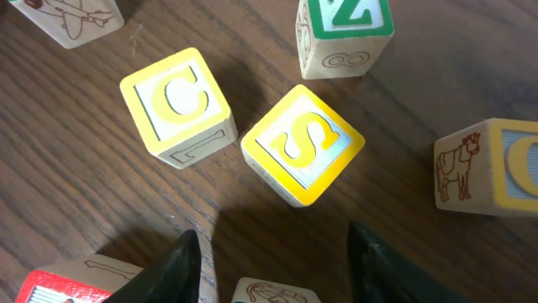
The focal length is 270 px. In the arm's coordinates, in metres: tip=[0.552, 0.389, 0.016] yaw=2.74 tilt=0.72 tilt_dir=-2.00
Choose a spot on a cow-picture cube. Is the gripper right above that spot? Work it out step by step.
Cow-picture cube: at (471, 172)
Where the gripper would land: (265, 248)
Gap right in the image ≈ 0.071 m
Gap up in the image ≈ 0.027 m
Image right, in the arm's axes = (cos(yaw), sin(yaw)) = (cos(2.74), sin(2.74)) = (-0.920, 0.391)
Image up, in the arm's axes = (-sin(yaw), cos(yaw)) = (-0.391, -0.920)
Move = gap right · image right + gap up · image up = 0.071 · (-0.920, 0.391) + 0.027 · (-0.391, -0.920) = (-0.076, 0.003) m
New position = tip + move = (0.552, 0.389) + (-0.076, 0.003) = (0.476, 0.392) m
Distance to move = √((-0.076)² + 0.003²) = 0.076 m
Lined up (within 0.02 m)? 0.076 ≥ 0.02, so no
